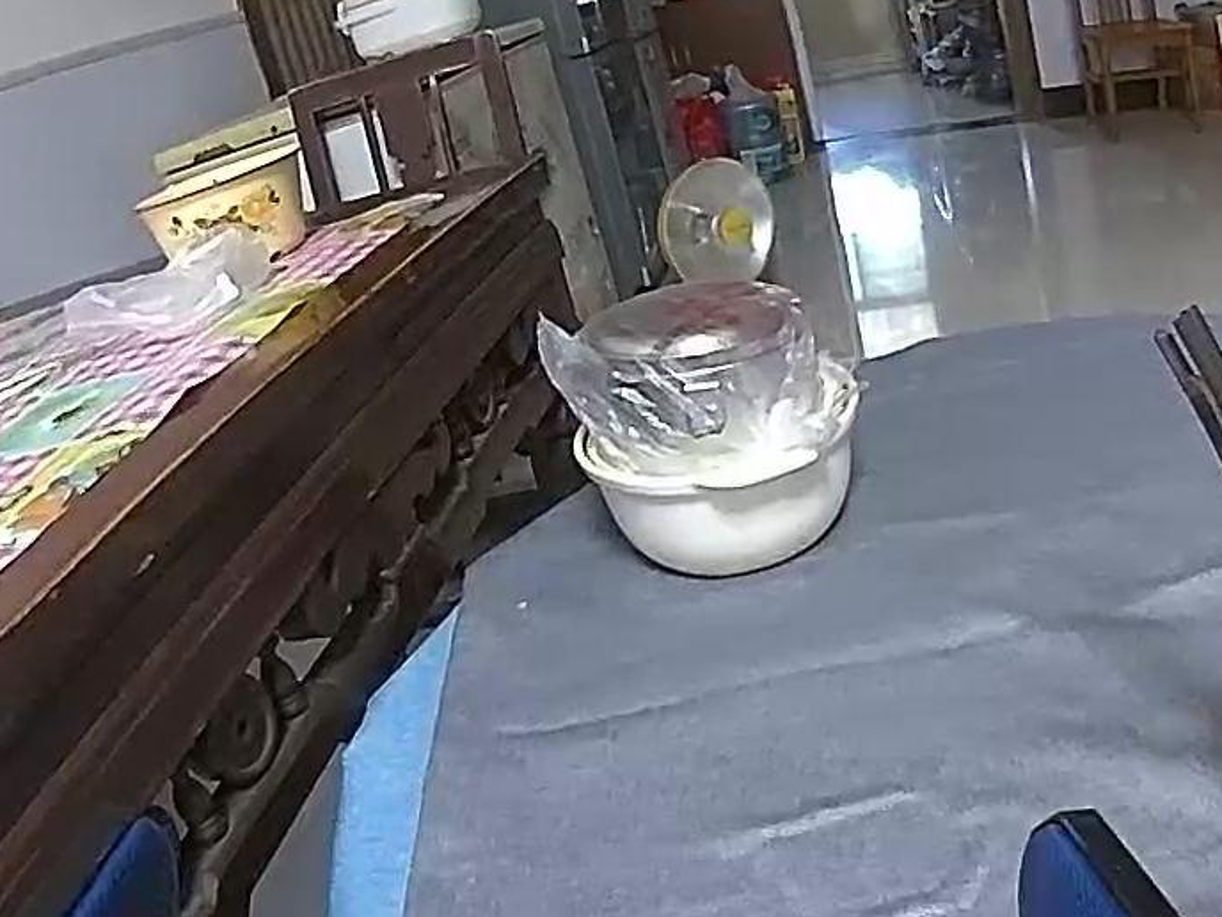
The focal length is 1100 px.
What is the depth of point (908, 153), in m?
4.196
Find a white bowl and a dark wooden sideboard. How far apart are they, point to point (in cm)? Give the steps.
White bowl: pixel (695, 528), depth ≈ 65.1 cm
Dark wooden sideboard: pixel (182, 649), depth ≈ 50.6 cm
Gap across the image ≈ 26.8 cm
Depth gap = 65.1 - 50.6 = 14.5 cm
Distance = √(gap across the image² + depth gap²) = √(26.8² + 14.5²) = 30.5 cm
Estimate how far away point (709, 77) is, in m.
4.225
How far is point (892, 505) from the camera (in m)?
0.701
